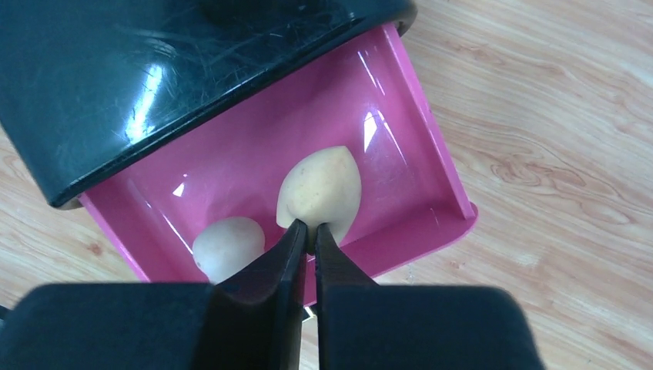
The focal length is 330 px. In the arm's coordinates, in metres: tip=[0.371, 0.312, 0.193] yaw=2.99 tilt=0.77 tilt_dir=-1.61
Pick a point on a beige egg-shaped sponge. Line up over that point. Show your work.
Beige egg-shaped sponge: pixel (324, 188)
Where the gripper would land: (337, 185)
Offset right in the picture ~ 0.007 m, ignoring height (the point only appears left of the landing spot because of the viewpoint)
Offset up in the picture ~ 0.018 m
Picture right, in the arm's axes = (cos(yaw), sin(yaw)) = (cos(2.99), sin(2.99)) = (-0.989, 0.151)
Picture up, in the arm's axes = (-sin(yaw), cos(yaw)) = (-0.151, -0.989)
Move = offset right * picture right + offset up * picture up = 0.007 * (-0.989, 0.151) + 0.018 * (-0.151, -0.989) = (-0.010, -0.017) m
New position = tip + move = (0.371, 0.312) + (-0.010, -0.017) = (0.361, 0.295) m
Length of the move = sqrt((-0.010)**2 + (-0.017)**2) = 0.01972 m
Already lined up (within 0.02 m)? 0.01972 < 0.02, so yes
